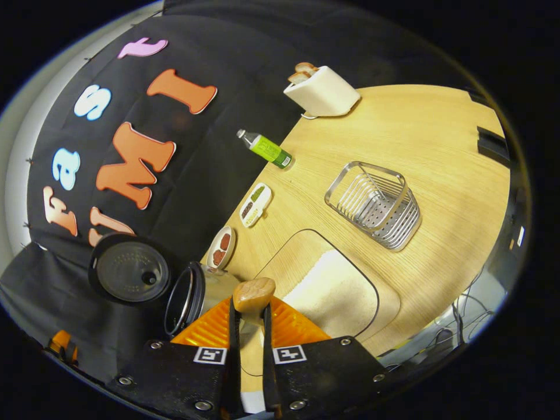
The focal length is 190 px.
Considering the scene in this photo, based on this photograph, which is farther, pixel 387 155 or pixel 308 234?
pixel 308 234

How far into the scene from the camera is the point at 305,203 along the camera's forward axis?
1.547ft

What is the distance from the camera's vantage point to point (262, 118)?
0.735 m

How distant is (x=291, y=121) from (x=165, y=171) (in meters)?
0.621

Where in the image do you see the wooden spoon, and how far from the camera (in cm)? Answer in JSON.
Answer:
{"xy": [254, 294], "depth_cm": 11.2}

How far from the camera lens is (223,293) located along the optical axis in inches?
12.13

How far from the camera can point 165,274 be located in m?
0.413

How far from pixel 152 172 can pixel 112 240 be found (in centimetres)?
48.1

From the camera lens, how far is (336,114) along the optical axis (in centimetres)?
47.5

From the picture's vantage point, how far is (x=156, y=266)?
0.404 meters

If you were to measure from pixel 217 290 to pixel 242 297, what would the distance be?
0.240 m

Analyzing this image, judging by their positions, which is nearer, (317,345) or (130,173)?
(317,345)

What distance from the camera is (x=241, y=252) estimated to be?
59.9 cm

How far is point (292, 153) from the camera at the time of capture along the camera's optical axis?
2.220 feet

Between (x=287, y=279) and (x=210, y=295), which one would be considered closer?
(x=210, y=295)

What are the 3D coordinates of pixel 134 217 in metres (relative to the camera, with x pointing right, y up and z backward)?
(-0.702, -0.041, -0.714)

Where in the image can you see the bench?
[433,140]

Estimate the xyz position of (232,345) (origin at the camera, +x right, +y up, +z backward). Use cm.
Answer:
(-2.0, -7.8, -7.0)

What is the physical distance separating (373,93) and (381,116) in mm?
149

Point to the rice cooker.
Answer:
(191, 291)

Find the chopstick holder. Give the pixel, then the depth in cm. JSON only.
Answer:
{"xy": [374, 204], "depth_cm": 28.1}
